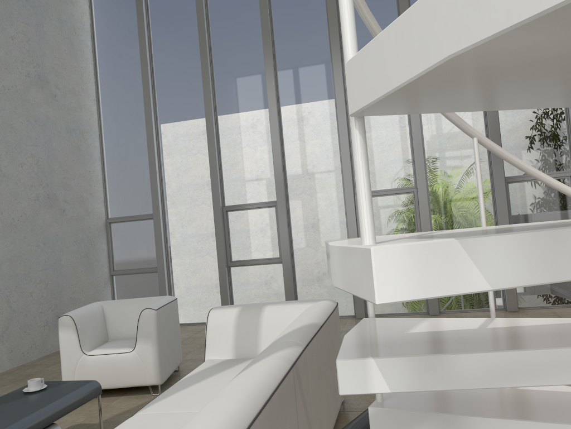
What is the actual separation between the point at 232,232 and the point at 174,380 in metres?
2.83

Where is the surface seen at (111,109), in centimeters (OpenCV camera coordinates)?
(-258, -155, 733)

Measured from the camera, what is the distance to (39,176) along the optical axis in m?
6.02

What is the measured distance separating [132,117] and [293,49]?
100 inches

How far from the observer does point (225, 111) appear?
6.92 meters

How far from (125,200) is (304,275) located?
2857 mm

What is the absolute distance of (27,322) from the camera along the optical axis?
5599 millimetres

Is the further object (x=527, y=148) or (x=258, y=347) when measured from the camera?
(x=527, y=148)

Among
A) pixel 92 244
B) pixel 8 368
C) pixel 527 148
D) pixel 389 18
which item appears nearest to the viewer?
pixel 8 368

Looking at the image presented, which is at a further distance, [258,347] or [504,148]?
[504,148]

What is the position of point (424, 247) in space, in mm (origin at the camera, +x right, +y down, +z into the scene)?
(144, 34, 512)

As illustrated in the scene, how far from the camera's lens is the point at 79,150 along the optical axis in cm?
683

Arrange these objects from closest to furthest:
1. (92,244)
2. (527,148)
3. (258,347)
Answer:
(258,347) < (527,148) < (92,244)

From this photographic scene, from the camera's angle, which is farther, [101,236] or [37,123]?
[101,236]

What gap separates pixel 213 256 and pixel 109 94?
288 cm

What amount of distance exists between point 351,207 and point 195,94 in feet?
8.99

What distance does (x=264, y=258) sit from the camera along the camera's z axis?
6.77 metres

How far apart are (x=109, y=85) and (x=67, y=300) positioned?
318 centimetres

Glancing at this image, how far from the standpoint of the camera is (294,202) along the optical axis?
22.0ft

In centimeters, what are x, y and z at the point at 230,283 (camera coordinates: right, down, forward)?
(-76, 96, 688)

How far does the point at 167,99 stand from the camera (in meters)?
7.13

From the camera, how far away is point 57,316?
6.10 meters

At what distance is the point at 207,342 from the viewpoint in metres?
3.49
